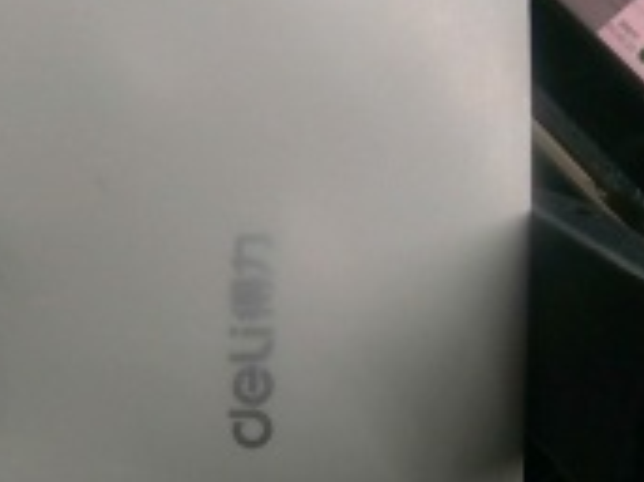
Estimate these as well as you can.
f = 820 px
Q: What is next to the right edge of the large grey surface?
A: A dark, mostly black area is next to its right edge.
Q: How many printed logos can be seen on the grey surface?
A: There is one printed logo on the grey surface.
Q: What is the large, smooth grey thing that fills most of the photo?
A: It is a flat grey surface with a brand logo printed on it, though the exact object is unclear.
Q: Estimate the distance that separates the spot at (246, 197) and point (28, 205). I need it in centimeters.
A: The actual distance between the spot at (246, 197) and point (28, 205) is close to 2.4 centimeters.
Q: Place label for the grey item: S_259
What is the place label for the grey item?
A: S_259
